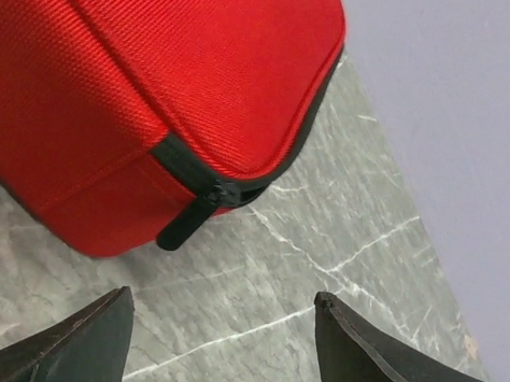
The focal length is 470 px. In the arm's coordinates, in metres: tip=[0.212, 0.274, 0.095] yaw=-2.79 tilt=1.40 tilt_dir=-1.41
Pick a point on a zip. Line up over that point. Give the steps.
Zip: pixel (188, 220)
Going straight down, the gripper lands at: (68, 345)
Error right in the picture: about 0.000 m
Error up in the picture: about 0.035 m
Picture right, in the arm's axes = (cos(yaw), sin(yaw)) = (cos(-2.79), sin(-2.79)) = (-0.939, -0.344)
Picture up, in the arm's axes = (-sin(yaw), cos(yaw)) = (0.344, -0.939)
Move = error right * picture right + error up * picture up = 0.000 * (-0.939, -0.344) + 0.035 * (0.344, -0.939) = (0.012, -0.033) m
New position = tip + move = (0.212, 0.274) + (0.012, -0.033) = (0.224, 0.241) m
Length of the move = sqrt(0.012^2 + (-0.033)^2) = 0.035 m
Lined up already (within 0.02 m)? 0.035 >= 0.02, so no
